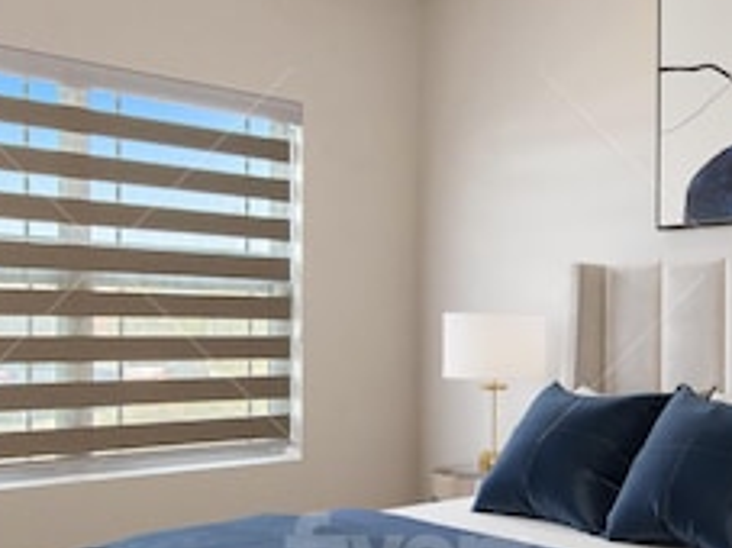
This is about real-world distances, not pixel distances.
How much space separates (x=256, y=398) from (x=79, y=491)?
82cm

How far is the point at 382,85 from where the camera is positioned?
470 centimetres

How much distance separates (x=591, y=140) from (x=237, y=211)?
1.48 m

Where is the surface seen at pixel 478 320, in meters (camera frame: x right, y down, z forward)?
(0.42, 0.17, 3.71)

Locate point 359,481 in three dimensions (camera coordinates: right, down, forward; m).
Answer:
(-0.01, 0.92, 4.53)

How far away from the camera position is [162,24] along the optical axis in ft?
13.4

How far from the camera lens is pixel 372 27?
15.3 feet

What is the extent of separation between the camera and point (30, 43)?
3.80m

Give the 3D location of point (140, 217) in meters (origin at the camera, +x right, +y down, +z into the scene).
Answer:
(-0.83, -0.21, 4.08)

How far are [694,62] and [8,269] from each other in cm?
251

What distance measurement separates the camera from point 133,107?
4110 millimetres

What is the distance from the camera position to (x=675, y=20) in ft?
11.7

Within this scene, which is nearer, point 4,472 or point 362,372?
point 4,472

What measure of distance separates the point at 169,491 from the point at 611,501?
195 cm

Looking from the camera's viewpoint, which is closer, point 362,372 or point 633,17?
point 633,17

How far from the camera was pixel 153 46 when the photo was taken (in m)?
4.06

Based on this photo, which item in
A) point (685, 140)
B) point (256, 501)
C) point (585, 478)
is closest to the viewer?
point (585, 478)

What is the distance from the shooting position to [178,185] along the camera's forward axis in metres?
4.18

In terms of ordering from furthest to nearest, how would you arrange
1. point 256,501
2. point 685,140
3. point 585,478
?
point 256,501
point 685,140
point 585,478

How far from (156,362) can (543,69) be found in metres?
1.93

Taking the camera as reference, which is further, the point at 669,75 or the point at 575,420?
the point at 669,75

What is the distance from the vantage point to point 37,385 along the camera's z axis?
3.86 meters

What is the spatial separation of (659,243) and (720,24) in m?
0.79
